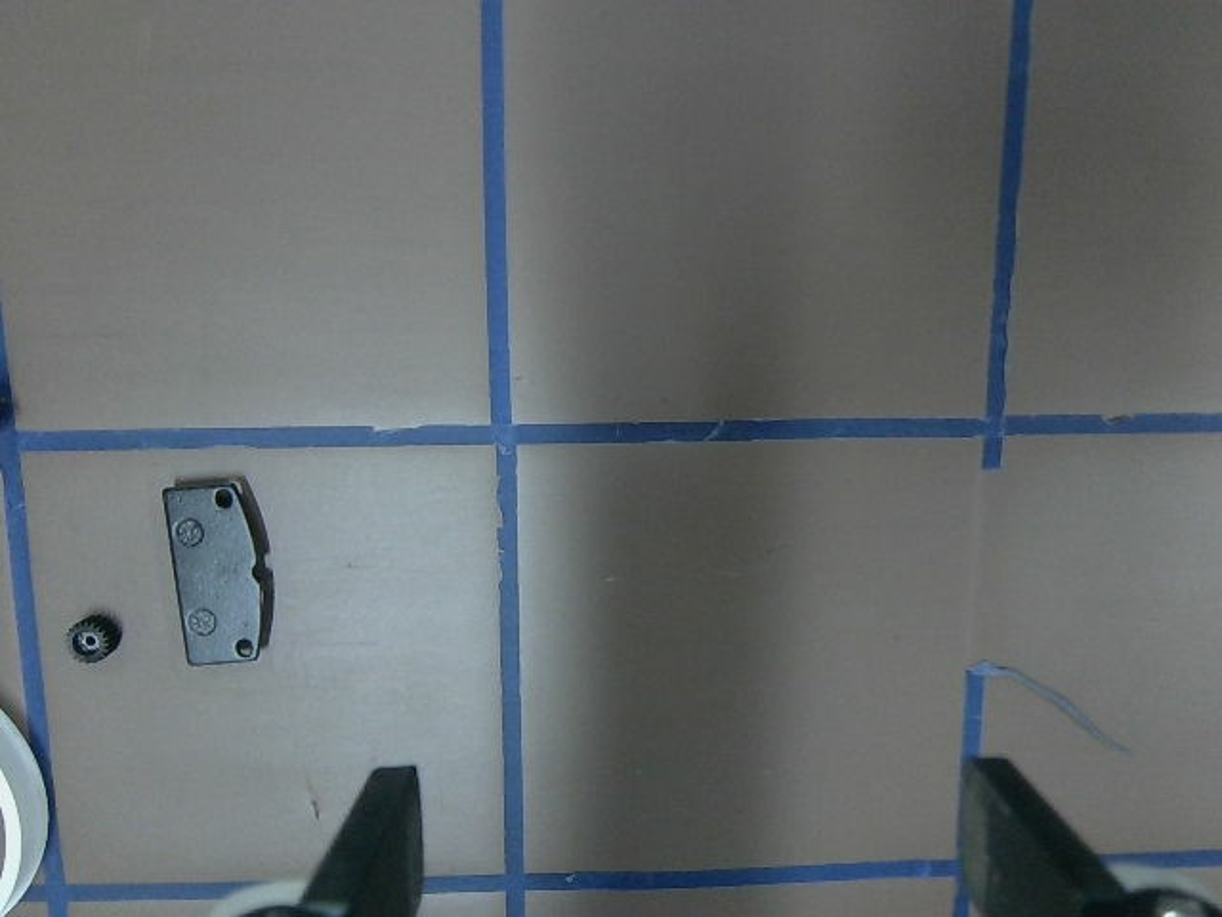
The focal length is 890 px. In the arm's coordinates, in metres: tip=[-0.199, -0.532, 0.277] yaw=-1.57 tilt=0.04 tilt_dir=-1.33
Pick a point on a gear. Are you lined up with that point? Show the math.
Gear: pixel (96, 635)
Where the gripper would land: (624, 519)
Gap right in the picture ≈ -0.259 m
Gap up in the picture ≈ -0.049 m
Picture right, in the arm's axes = (cos(yaw), sin(yaw)) = (cos(-1.57), sin(-1.57)) = (0.001, -1.000)
Picture up, in the arm's axes = (-sin(yaw), cos(yaw)) = (1.000, 0.001)
Move = gap right * picture right + gap up * picture up = -0.259 * (0.001, -1.000) + (-0.049) * (1.000, 0.001) = (-0.049, 0.259) m
Goal = tip + move = (-0.199, -0.532) + (-0.049, 0.259) = (-0.248, -0.273) m
Length of the move = sqrt((-0.049)^2 + 0.259^2) = 0.264 m
Lined up (within 0.02 m)? 0.264 >= 0.02, so no
